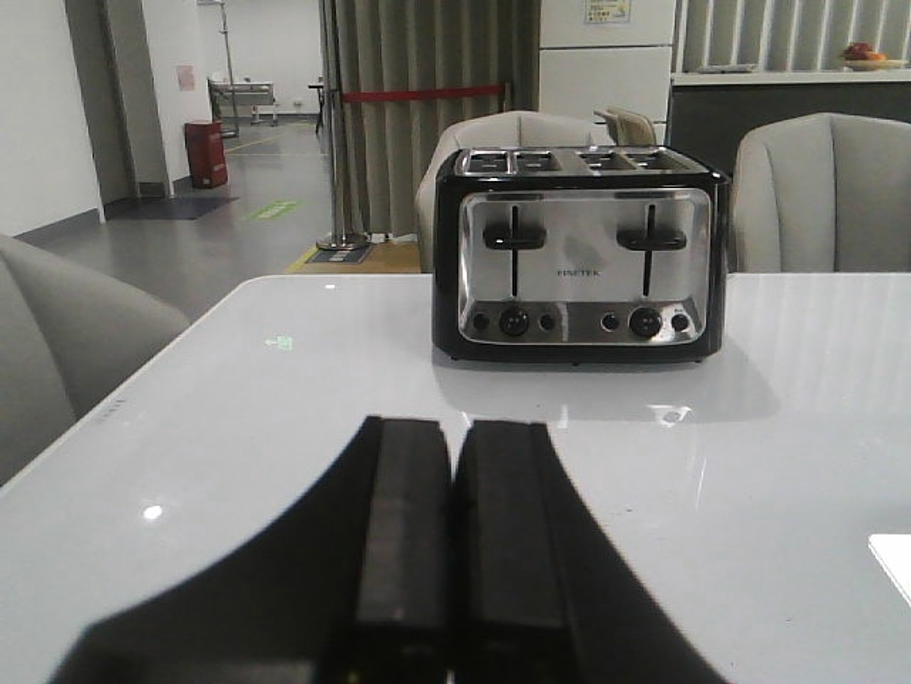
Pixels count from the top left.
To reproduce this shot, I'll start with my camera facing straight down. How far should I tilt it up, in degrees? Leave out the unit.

68

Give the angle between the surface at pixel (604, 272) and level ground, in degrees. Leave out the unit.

90

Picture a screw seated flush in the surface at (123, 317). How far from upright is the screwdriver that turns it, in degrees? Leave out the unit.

63

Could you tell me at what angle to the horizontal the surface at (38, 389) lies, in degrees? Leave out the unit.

71

